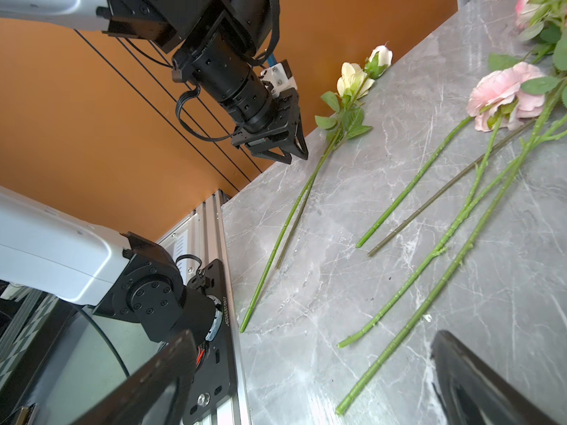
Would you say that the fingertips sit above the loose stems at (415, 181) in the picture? no
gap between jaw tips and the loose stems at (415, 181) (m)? 0.257m
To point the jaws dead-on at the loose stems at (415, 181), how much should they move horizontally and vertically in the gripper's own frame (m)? right 0.131m, down 0.023m
